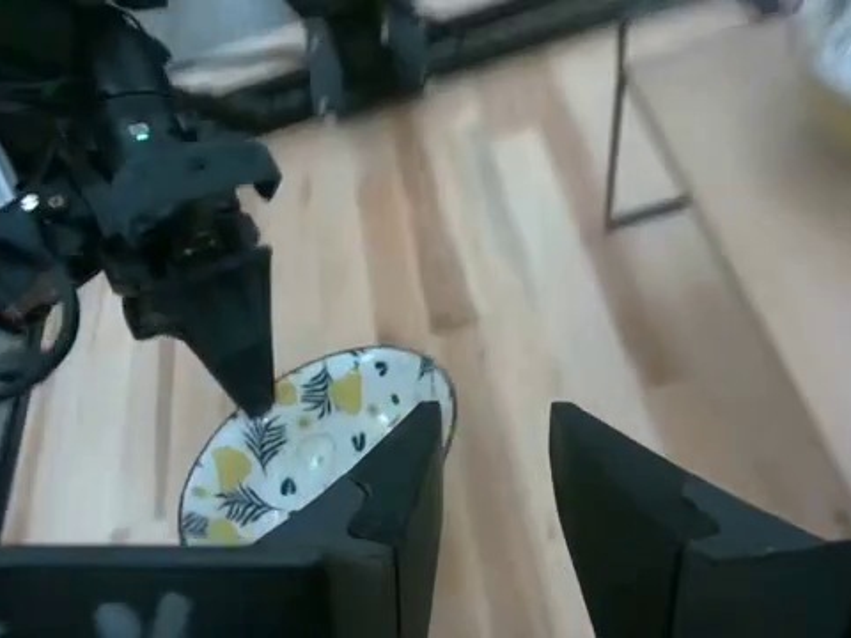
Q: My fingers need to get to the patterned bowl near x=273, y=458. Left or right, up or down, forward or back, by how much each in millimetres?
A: 122 mm left / 165 mm down / 232 mm forward
